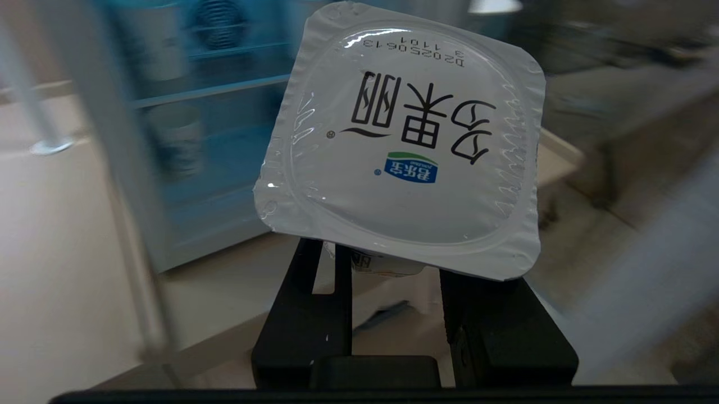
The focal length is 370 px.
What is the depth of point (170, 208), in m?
0.50
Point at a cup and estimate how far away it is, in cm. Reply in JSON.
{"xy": [173, 118], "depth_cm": 49.6}
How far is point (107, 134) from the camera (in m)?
0.33
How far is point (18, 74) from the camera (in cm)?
56.7
